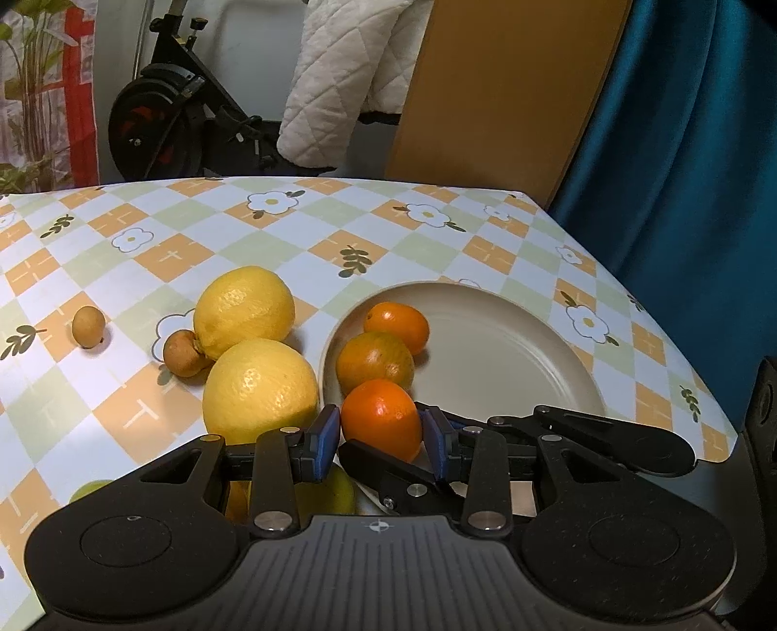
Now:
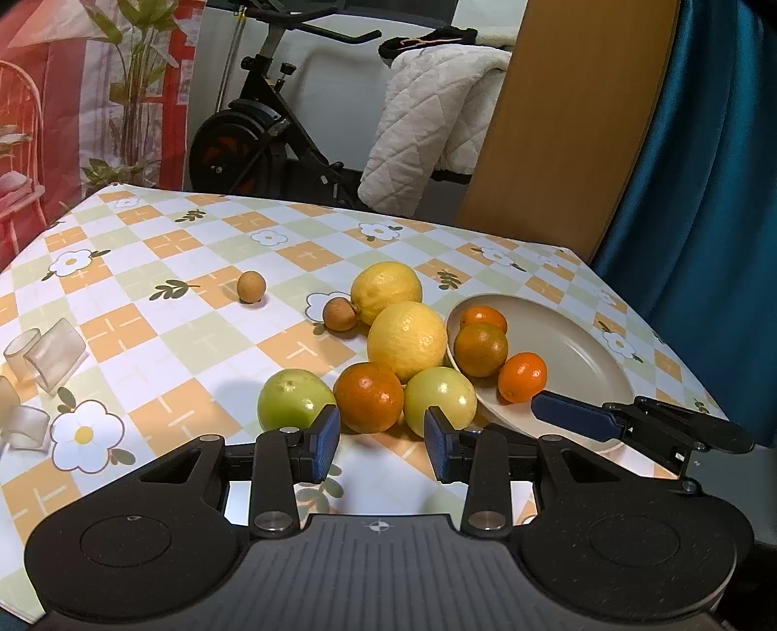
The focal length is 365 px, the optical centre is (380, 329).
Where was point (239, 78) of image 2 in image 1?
[151, 41]
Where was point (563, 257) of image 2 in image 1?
[514, 205]
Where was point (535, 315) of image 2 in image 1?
[471, 304]
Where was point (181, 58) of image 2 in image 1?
[80, 36]
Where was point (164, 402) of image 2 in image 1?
[13, 502]
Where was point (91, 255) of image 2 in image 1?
out of view
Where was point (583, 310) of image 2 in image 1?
[541, 278]
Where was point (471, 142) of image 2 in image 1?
[403, 77]
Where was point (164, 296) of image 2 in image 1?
[12, 352]
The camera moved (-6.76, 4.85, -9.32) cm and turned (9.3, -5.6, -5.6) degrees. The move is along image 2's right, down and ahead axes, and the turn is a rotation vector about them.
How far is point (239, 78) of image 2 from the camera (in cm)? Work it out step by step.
In image 1: (151, 41)
Lens distortion: too large to triangulate
Estimated depth ≈ 119.4 cm
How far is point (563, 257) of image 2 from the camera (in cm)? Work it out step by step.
In image 1: (514, 205)
Lens distortion: too large to triangulate
Estimated depth ≈ 61.4 cm
